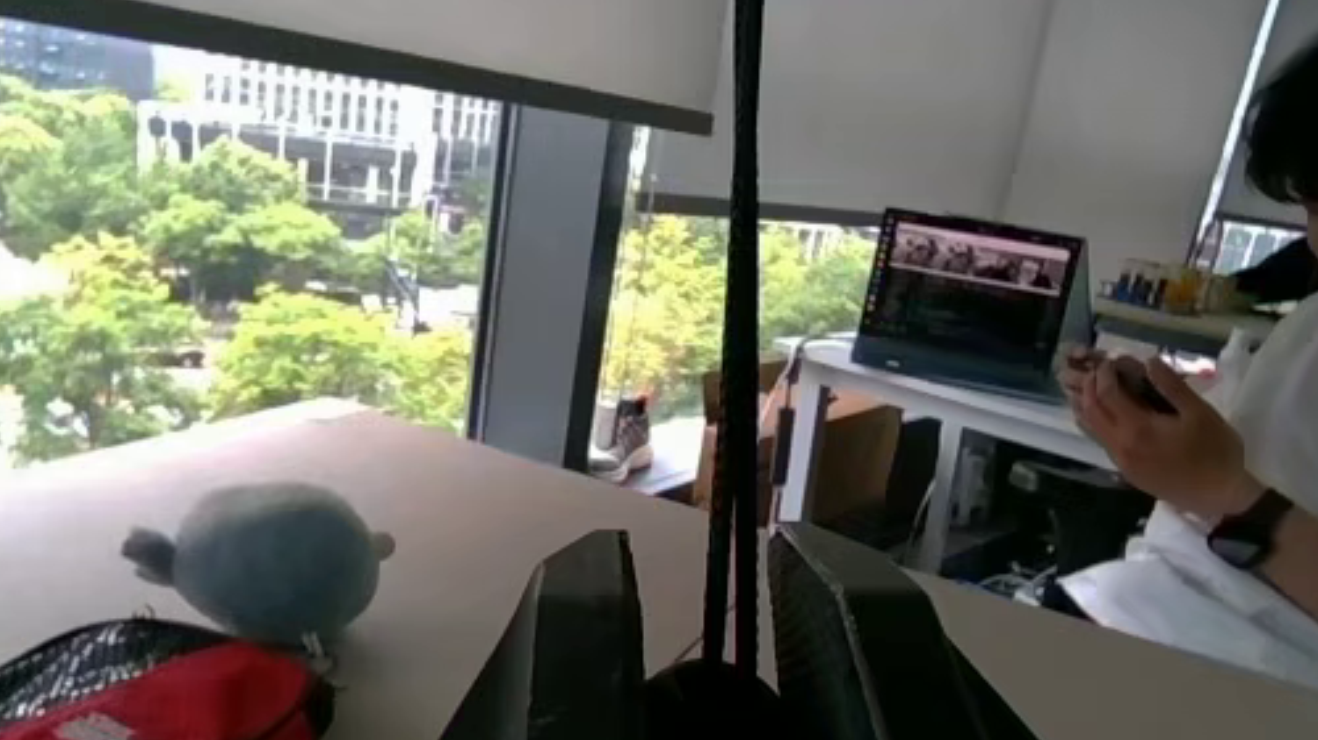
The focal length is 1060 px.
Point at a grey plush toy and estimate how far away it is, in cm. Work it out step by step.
Position in the image: (267, 562)
Endpoints: (192, 506), (361, 613)
Size in pixels = √((361 − 192)² + (613 − 506)²) = 200 px
Real size ≈ 7.9 cm
Depth = focal length × real size ÷ size in pixels = 1060 × 7.9 ÷ 200 = 41.9 cm
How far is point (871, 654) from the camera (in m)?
0.071
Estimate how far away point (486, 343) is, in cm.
114.2
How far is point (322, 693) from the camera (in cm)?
37.6
